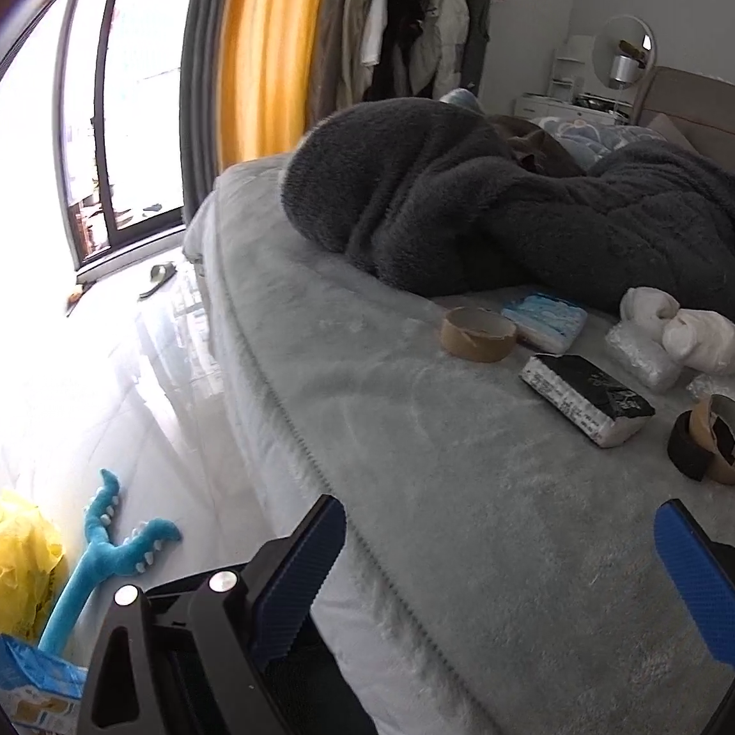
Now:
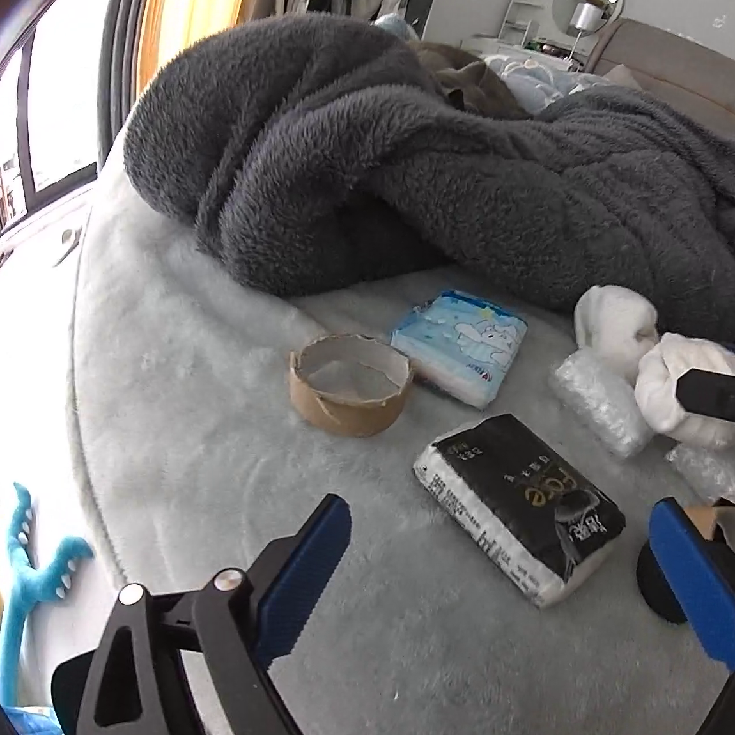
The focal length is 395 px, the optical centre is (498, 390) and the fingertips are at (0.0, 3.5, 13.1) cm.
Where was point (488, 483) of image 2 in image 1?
[567, 374]
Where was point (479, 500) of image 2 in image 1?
[562, 380]
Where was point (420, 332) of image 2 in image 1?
[518, 312]
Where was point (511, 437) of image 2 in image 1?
[580, 362]
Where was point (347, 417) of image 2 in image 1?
[480, 344]
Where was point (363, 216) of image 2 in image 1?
[472, 244]
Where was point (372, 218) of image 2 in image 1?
[477, 246]
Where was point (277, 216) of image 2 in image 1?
[424, 237]
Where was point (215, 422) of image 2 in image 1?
[386, 352]
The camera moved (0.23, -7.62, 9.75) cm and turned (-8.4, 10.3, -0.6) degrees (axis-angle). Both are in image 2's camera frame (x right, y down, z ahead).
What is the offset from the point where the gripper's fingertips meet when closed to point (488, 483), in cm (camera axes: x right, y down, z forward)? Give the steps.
In image 1: (567, 374)
Lens distortion: small
Without the rotation = (567, 374) rotated by (8.4, -10.3, 0.6) degrees = (496, 316)
Parallax in y = 316 - 483 = -167 px
Pixels from centre = 316 - 390 = -74 px
Depth = (focal length * move down - pixels from centre * move ahead) / parallax = (395 * (-7.62) - (-74) * 9.75) / (-167) = (-3009.9 - (-721.5)) / (-167) = -2288.4 / (-167) = 13.7 cm
Right of the camera = (x - centre x) * depth / focal length = (488 - 498) * 13.7 / 395 = -0.3 cm
Down from the camera = (y - centre y) * depth / focal length = (483 - 390) * 13.7 / 395 = 3.2 cm
From the fingertips = (right, down, depth) - fingertips = (-0.3, 3.2, 13.7) - (0.0, 3.5, 13.1) = (-0.3, -0.3, 0.6) cm
If I closed now, would that point be between the fingertips? maybe
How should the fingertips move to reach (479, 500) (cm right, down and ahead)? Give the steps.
In image 1: (562, 380)
Lens distortion: small
Without the rotation = (562, 380) rotated by (8.4, -10.3, 0.6) degrees = (491, 322)
Parallax in y = 322 - 500 = -178 px
Pixels from centre = 322 - 390 = -68 px
Depth = (focal length * move down - pixels from centre * move ahead) / parallax = (395 * (-7.62) - (-68) * 9.75) / (-178) = (-3009.9 - (-663)) / (-178) = -2346.9 / (-178) = 13.2 cm
Right of the camera = (x - centre x) * depth / focal length = (479 - 498) * 13.2 / 395 = -0.6 cm
Down from the camera = (y - centre y) * depth / focal length = (500 - 390) * 13.2 / 395 = 3.7 cm
From the fingertips = (right, down, depth) - fingertips = (-0.6, 3.7, 13.2) - (0.0, 3.5, 13.1) = (-0.6, 0.2, 0.1) cm
If I closed now, would that point be between the fingertips? yes
